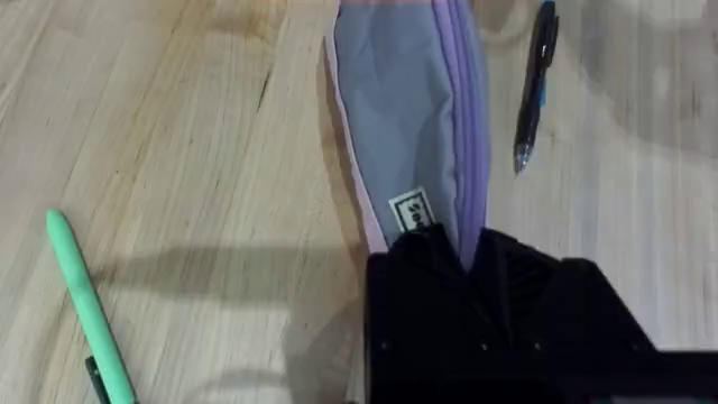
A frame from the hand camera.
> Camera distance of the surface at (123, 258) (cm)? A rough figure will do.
In this image, the depth of the surface at (123, 258) is roughly 23 cm.
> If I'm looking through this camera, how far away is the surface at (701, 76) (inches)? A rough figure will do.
The range from the camera to the surface at (701, 76) is 14 in.
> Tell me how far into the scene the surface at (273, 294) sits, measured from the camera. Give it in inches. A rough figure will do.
Relative to the camera, the surface at (273, 294) sits at a depth of 10 in.
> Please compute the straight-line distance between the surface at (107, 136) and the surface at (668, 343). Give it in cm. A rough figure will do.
The surface at (107, 136) and the surface at (668, 343) sit about 39 cm from each other.
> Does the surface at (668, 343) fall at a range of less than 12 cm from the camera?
No.
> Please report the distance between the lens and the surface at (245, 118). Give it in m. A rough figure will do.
The surface at (245, 118) lies at roughly 0.26 m from the camera.
